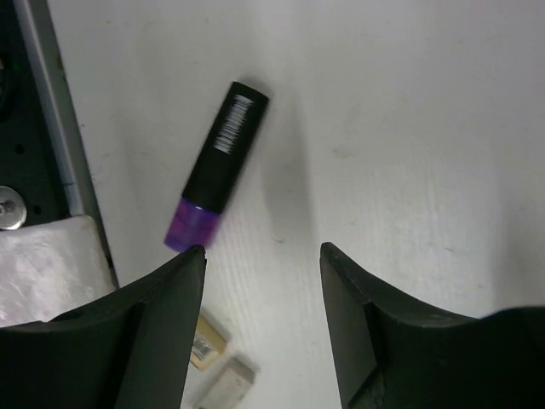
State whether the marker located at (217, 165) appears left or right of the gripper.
I'm going with left.
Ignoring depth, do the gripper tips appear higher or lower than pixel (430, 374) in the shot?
The gripper tips are higher in the shot.
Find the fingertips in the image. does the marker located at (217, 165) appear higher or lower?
The marker located at (217, 165) is higher in the image.
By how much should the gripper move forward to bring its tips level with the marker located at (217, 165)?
The marker located at (217, 165) is 5.9 centimeters ahead.
